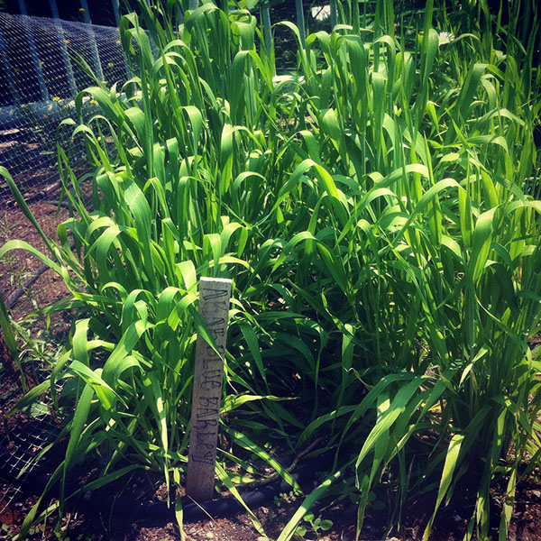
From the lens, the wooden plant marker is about 1.066 m away.
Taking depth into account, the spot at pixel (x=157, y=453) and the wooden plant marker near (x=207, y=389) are 0.129 m apart.
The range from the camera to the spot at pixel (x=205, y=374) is 1.062 m.
